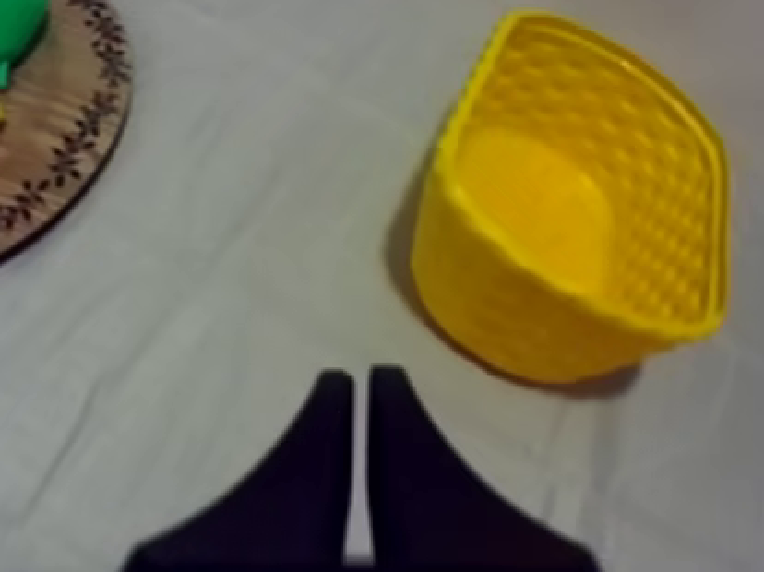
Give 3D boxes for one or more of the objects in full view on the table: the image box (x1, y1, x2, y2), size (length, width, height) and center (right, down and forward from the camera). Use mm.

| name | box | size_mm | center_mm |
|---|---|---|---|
| yellow plastic basket | [412, 13, 727, 384] | [220, 182, 106] | [116, -51, 429] |

